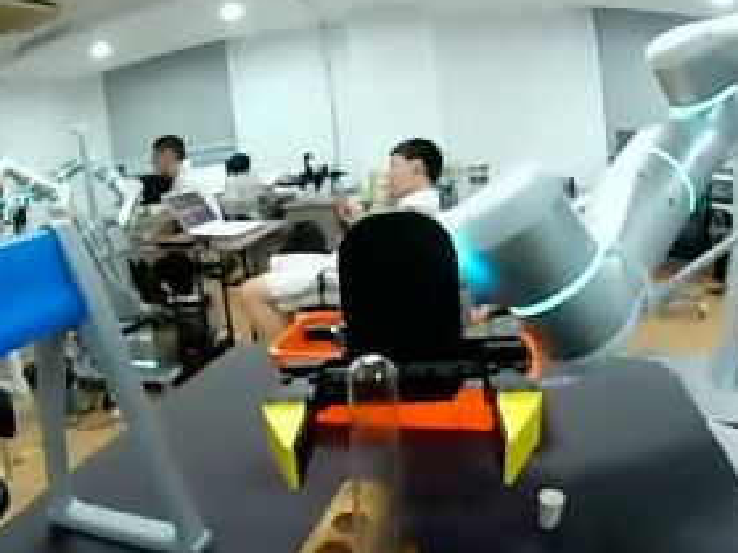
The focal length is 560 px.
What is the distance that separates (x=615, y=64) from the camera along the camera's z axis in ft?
15.81

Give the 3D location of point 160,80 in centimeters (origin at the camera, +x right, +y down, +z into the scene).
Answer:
(-223.7, -229.4, 578.5)

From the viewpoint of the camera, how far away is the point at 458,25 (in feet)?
16.38

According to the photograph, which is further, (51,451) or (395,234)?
(51,451)

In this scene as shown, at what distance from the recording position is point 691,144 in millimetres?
488

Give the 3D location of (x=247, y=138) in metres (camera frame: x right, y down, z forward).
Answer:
(-1.233, -1.482, 5.748)

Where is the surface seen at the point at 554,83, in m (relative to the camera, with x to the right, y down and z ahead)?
(1.796, -1.873, 4.964)

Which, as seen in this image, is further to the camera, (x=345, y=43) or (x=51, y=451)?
(x=345, y=43)

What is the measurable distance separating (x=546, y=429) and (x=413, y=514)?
21.2cm

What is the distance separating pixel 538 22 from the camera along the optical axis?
484.8 cm

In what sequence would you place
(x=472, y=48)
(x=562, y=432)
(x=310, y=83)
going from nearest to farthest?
(x=562, y=432)
(x=472, y=48)
(x=310, y=83)

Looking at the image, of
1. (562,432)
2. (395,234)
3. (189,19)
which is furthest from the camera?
(189,19)

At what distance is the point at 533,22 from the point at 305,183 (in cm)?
271.8

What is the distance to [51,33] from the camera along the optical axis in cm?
389.5

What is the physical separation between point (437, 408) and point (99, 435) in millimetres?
2118

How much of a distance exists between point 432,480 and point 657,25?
5686 mm

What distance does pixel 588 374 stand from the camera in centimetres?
72.8

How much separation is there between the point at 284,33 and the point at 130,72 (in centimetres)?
187.8

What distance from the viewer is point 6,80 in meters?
4.58

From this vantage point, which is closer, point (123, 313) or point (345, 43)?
point (123, 313)

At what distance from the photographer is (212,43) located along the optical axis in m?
5.60

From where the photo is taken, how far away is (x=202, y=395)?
70.3cm

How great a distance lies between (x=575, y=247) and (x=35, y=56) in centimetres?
541.9
